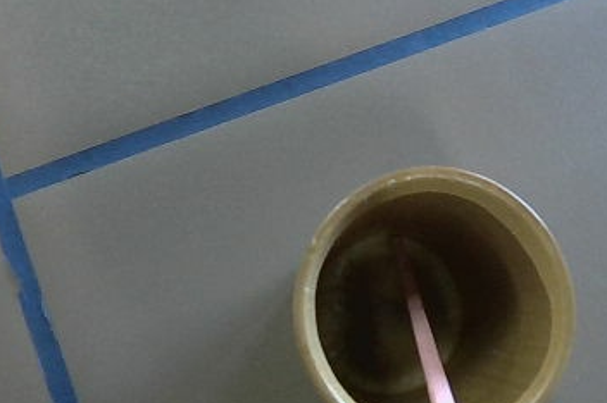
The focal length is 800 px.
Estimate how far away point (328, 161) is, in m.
0.364
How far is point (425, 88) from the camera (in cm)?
37.3
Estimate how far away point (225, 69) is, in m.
0.366
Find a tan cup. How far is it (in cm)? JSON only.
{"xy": [519, 297], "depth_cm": 27.0}
